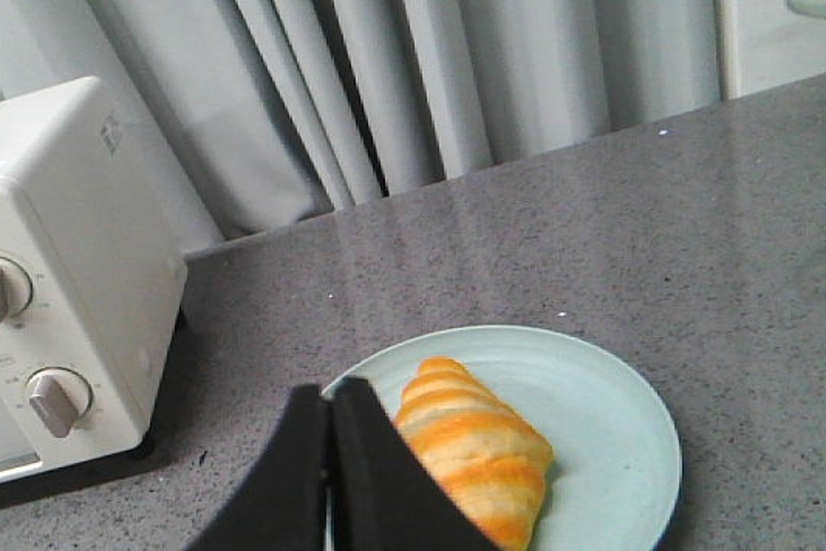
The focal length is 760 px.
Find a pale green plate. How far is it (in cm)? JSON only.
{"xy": [614, 479], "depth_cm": 36.3}
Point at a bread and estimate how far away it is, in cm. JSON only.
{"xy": [488, 457], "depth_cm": 34.5}
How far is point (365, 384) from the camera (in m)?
0.11
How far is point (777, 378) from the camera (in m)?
0.39
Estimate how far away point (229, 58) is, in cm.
68.8
